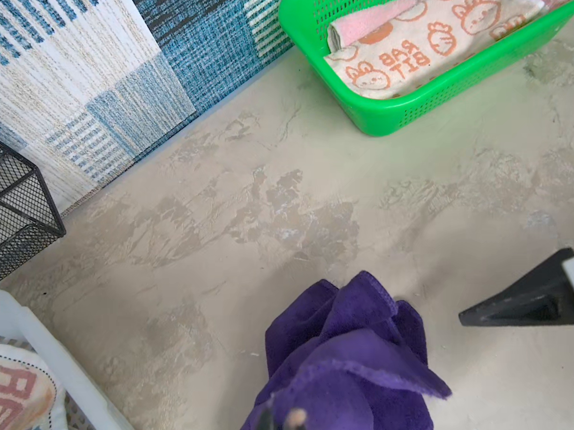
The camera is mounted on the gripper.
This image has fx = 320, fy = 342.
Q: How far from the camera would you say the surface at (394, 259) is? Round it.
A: 37 centimetres.
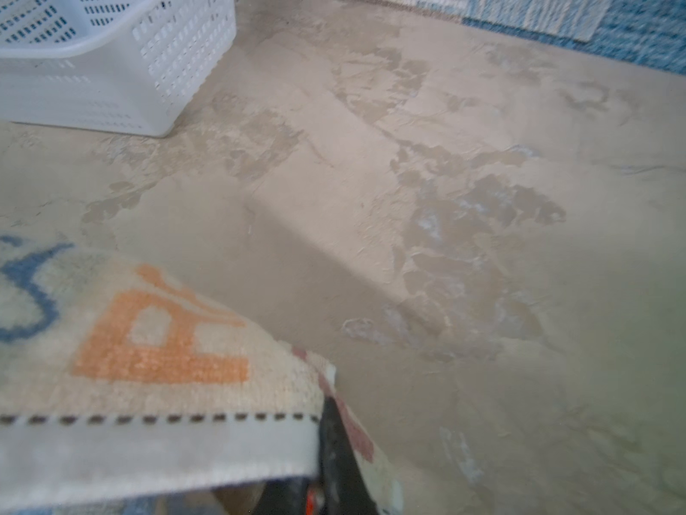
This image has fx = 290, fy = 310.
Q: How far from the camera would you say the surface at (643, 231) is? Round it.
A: 21 centimetres.
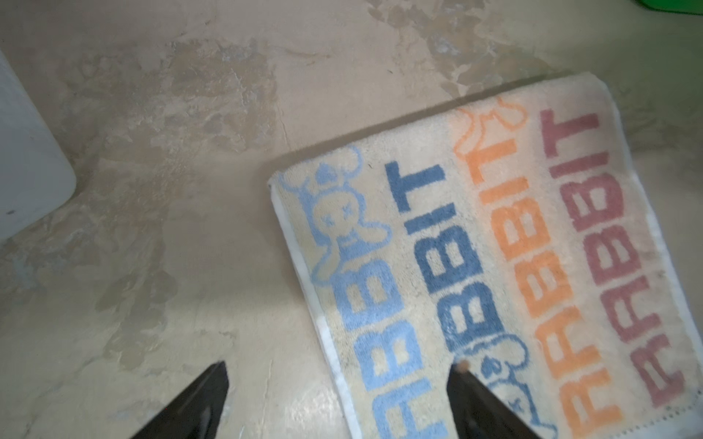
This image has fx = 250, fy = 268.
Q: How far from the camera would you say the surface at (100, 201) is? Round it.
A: 16 centimetres.
